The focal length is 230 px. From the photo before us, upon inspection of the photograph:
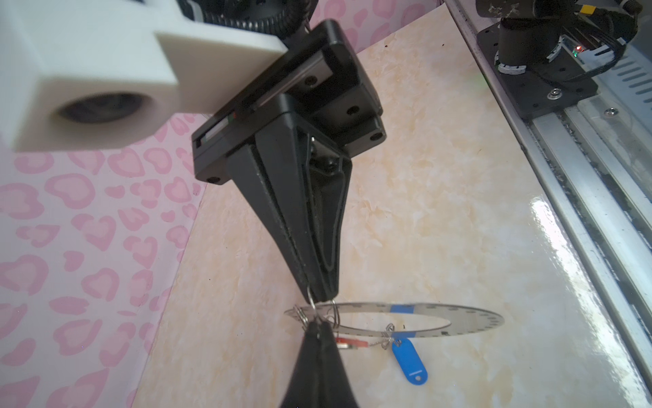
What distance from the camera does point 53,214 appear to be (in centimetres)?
44.0

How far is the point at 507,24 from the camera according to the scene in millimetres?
288

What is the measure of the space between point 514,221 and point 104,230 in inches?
28.67

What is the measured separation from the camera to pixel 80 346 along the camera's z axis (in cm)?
43.0

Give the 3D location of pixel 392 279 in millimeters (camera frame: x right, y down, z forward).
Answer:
(98, 92, 296)

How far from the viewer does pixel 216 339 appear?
16.02 inches

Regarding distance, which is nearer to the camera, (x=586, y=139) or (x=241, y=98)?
(x=241, y=98)

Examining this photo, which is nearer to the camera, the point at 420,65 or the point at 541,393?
the point at 541,393

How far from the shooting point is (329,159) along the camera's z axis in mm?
129

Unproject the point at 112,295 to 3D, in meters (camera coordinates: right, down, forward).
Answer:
(-0.434, 0.183, 0.485)

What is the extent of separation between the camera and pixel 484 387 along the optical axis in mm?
211

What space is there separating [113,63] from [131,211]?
2.109ft

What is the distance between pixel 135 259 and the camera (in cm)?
53.5

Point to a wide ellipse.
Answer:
(458, 320)

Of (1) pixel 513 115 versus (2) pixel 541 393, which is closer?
(2) pixel 541 393

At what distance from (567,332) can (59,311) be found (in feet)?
2.40

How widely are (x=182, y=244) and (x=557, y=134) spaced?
772 millimetres

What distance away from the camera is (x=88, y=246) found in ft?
1.55
